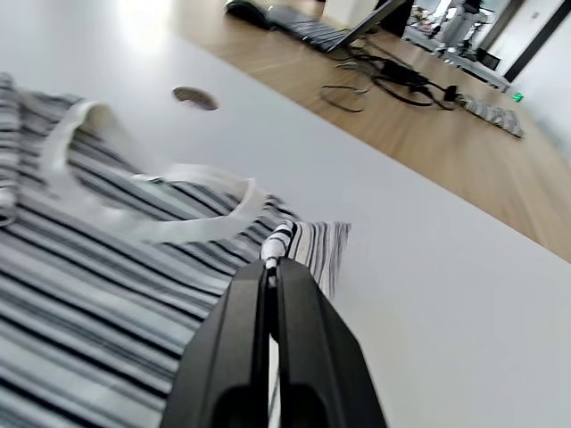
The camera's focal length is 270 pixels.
Taking depth into account, the spot at pixel [113, 350] and the spot at pixel [214, 321] are 2.9 in apart.
In camera coordinates, the spot at pixel [132, 308] has a depth of 4.9 in.
The camera sees the spot at pixel [113, 350] at a depth of 4.4 in.
With the spot at pixel [504, 201] set to zero depth, the spot at pixel [253, 44] sits at 4.4 in.
Relative to the camera, the spot at pixel [214, 321] sits at a depth of 2.7 in.
From where the picture was taken, the spot at pixel [56, 289] is about 4.7 in away.
The spot at pixel [338, 249] lies at roughly 7.4 in from the camera.
